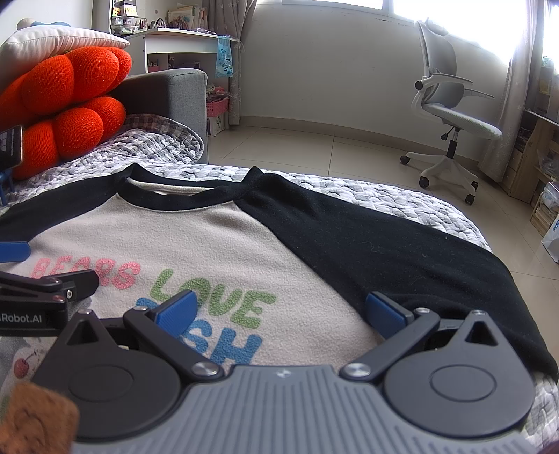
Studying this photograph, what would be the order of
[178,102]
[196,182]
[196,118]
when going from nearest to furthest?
[196,182], [178,102], [196,118]

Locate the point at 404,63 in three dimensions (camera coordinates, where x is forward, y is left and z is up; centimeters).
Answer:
(151.2, -94.2, 128.1)

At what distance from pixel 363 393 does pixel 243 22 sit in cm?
220.0

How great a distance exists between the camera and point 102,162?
368mm

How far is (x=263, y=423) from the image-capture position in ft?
0.134

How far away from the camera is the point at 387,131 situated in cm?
185.9

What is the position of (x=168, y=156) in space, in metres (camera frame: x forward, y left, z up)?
(0.509, 0.244, 0.162)

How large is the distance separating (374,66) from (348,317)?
81.22 inches

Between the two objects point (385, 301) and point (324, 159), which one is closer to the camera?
point (385, 301)

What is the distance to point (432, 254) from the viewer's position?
19.5cm

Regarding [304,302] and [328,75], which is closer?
[304,302]

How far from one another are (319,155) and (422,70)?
115.1 cm

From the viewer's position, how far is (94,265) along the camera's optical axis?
0.163 meters

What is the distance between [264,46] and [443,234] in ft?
6.787

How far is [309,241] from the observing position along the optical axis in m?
0.196

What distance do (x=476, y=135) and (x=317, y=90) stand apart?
4.037ft

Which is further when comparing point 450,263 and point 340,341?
point 450,263

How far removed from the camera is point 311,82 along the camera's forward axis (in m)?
1.775

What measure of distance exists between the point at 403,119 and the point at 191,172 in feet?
6.541

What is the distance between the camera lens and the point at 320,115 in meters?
1.918

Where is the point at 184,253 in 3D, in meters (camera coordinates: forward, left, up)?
(0.182, 0.071, -0.016)

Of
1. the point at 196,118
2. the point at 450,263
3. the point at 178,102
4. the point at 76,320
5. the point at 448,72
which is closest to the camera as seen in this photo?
the point at 76,320

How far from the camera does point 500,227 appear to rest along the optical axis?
106.8 centimetres
